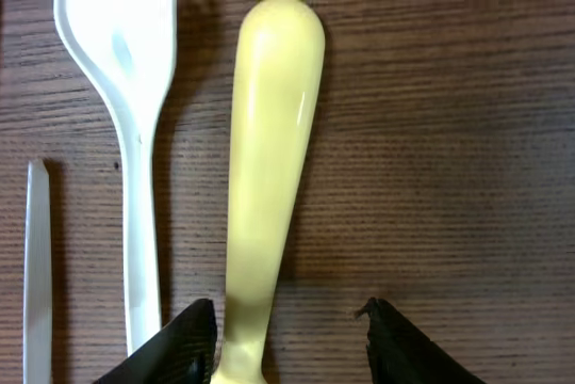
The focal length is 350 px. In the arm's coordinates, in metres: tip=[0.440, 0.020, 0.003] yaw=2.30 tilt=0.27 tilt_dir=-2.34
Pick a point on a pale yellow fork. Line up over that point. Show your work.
Pale yellow fork: at (267, 181)
Where the gripper would land: (292, 291)
Error right in the image: about -0.008 m
Error up in the image: about 0.036 m
Image right, in the arm's axes = (cos(yaw), sin(yaw)) = (cos(2.30), sin(2.30)) = (-0.666, 0.746)
Image up, in the arm's axes = (-sin(yaw), cos(yaw)) = (-0.746, -0.666)
Move = error right * image right + error up * image up = -0.008 * (-0.666, 0.746) + 0.036 * (-0.746, -0.666) = (-0.022, -0.030) m
New position = tip + move = (0.440, 0.020) + (-0.022, -0.030) = (0.418, -0.010) m
Distance to move = sqrt((-0.022)^2 + (-0.030)^2) = 0.037 m
Already lined up (within 0.02 m)? 0.037 >= 0.02, so no
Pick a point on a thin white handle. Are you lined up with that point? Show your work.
Thin white handle: at (36, 267)
Where the gripper would land: (292, 291)
Error right in the image: about -0.082 m
Error up in the image: about 0.007 m
Image right, in the arm's axes = (cos(yaw), sin(yaw)) = (cos(2.30), sin(2.30)) = (-0.666, 0.746)
Image up, in the arm's axes = (-sin(yaw), cos(yaw)) = (-0.746, -0.666)
Move = error right * image right + error up * image up = -0.082 * (-0.666, 0.746) + 0.007 * (-0.746, -0.666) = (0.049, -0.066) m
New position = tip + move = (0.440, 0.020) + (0.049, -0.066) = (0.489, -0.046) m
Distance to move = sqrt(0.049^2 + (-0.066)^2) = 0.082 m
Lined up (within 0.02 m)? 0.082 >= 0.02, so no
